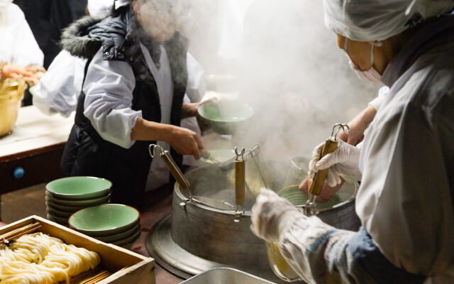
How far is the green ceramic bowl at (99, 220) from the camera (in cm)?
211.3
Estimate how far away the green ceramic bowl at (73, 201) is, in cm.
216.0
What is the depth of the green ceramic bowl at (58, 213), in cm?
217.8
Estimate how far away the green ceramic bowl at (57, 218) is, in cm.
218.2
